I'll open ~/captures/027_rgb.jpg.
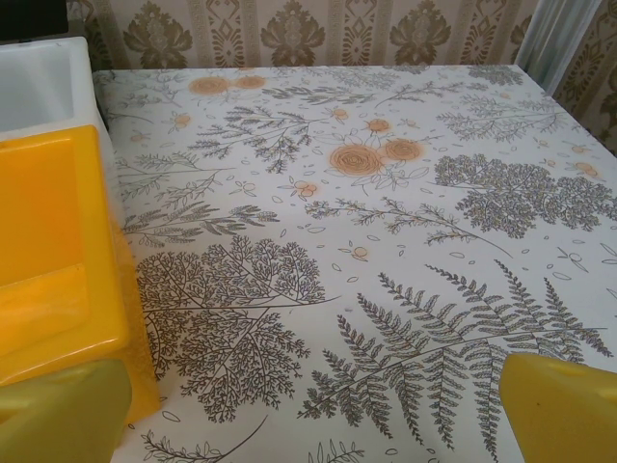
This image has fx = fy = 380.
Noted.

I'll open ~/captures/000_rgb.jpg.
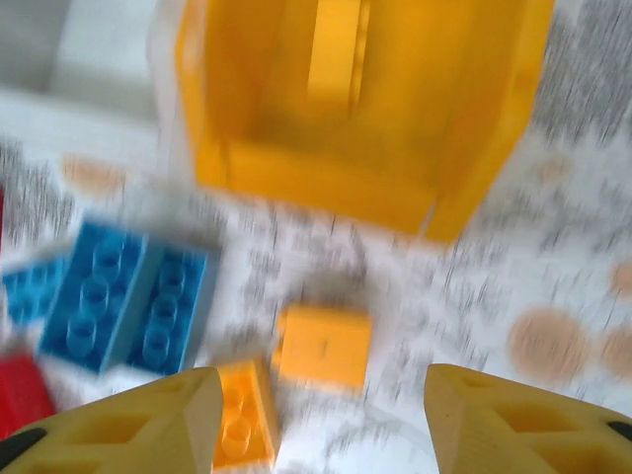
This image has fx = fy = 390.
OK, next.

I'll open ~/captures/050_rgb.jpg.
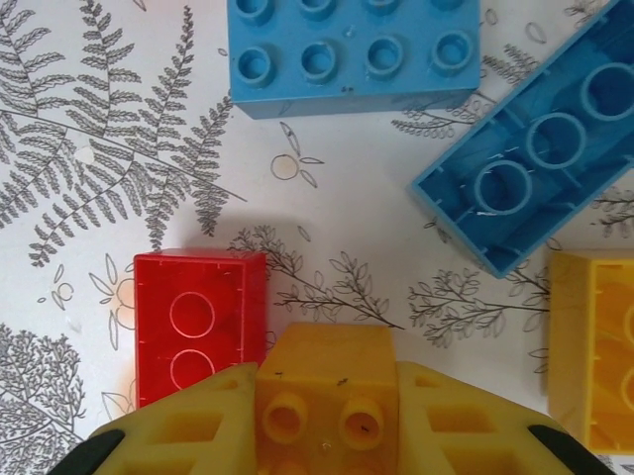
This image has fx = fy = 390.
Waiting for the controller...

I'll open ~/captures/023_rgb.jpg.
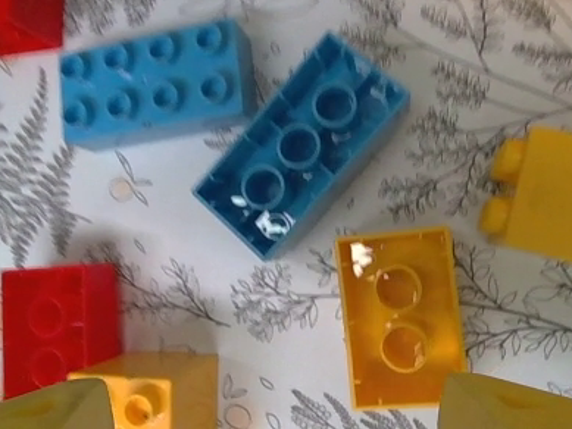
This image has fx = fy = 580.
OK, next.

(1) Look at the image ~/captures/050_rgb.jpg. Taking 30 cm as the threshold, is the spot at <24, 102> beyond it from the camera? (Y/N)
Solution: N
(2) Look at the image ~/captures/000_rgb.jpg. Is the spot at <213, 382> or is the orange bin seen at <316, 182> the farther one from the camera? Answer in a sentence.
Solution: Of the pair the spot at <213, 382> and the orange bin seen at <316, 182>, the one farther out is the orange bin seen at <316, 182>.
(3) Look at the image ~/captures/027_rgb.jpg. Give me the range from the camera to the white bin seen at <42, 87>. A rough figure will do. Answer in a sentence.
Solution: The distance from the camera to the white bin seen at <42, 87> is 25 cm.
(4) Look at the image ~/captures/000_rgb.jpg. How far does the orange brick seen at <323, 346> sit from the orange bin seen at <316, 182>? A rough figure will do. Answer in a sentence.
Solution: The distance of the orange bin seen at <316, 182> from the orange brick seen at <323, 346> is about 7 cm.
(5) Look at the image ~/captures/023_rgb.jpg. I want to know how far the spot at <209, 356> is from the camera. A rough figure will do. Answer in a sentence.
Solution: The distance between the camera and the spot at <209, 356> comes out to 19 cm.
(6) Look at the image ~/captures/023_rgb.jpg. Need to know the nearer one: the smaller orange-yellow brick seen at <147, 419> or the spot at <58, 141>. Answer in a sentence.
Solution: Between the smaller orange-yellow brick seen at <147, 419> and the spot at <58, 141>, the one closer to the camera is the smaller orange-yellow brick seen at <147, 419>.
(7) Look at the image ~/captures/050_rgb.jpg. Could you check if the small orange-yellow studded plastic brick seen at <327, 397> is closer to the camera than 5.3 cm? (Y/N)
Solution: N
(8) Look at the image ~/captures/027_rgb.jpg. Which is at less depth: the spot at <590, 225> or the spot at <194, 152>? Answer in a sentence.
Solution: Of the spot at <590, 225> and the spot at <194, 152>, the shallower in depth is the spot at <590, 225>.
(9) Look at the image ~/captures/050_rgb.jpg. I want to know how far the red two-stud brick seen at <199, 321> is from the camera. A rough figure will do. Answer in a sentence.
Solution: Looking through the camera, the red two-stud brick seen at <199, 321> is about 10 cm away.
